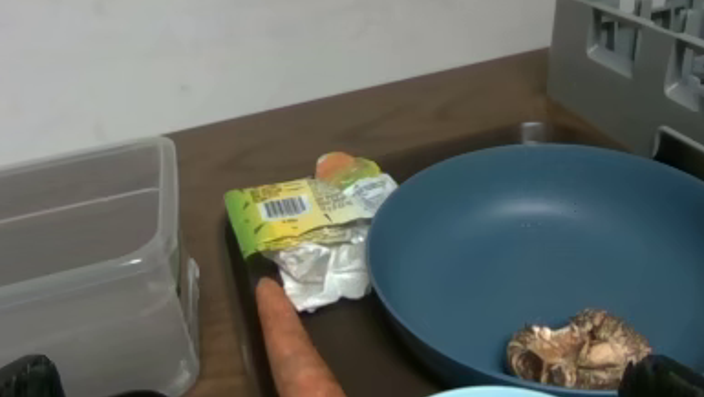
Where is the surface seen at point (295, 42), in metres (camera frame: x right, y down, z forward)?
(-0.058, -0.159, 0.601)

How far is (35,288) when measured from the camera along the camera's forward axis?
0.807 feet

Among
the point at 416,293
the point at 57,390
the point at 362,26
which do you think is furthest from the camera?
the point at 362,26

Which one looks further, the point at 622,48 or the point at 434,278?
the point at 622,48

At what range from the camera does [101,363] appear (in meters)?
0.28

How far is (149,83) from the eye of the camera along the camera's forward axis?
577 millimetres

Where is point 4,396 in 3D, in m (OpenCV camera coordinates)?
(-0.047, 0.027, 0.080)

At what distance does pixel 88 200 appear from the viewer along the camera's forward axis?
0.36 metres

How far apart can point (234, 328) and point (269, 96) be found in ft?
1.07

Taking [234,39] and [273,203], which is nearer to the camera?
[273,203]

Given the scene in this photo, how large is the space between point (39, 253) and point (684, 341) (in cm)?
37.1

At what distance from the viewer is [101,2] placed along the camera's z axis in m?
0.53

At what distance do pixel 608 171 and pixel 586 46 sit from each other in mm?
172

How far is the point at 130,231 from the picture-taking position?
37.6 centimetres

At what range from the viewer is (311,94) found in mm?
633

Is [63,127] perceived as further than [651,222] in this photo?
Yes

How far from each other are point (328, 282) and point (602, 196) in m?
0.18

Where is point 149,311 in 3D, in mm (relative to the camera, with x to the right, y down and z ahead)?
(-94, 53, 277)

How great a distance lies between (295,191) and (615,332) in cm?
20.5

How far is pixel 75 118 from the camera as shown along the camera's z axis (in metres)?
0.57

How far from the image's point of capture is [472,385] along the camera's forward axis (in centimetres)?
25.9

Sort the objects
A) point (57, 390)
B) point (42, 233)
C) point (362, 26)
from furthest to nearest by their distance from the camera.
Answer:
point (362, 26)
point (42, 233)
point (57, 390)

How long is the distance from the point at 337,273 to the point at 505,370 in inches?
4.31
